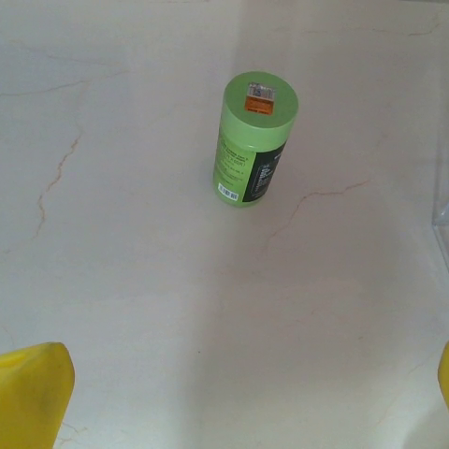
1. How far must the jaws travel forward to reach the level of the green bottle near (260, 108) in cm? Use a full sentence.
Only counting the approach direction, the green bottle is forward of the fingertip plane by 17 cm.
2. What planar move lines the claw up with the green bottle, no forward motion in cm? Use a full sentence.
Getting the TCP in line with the green bottle takes 0 cm right and 4 cm up.
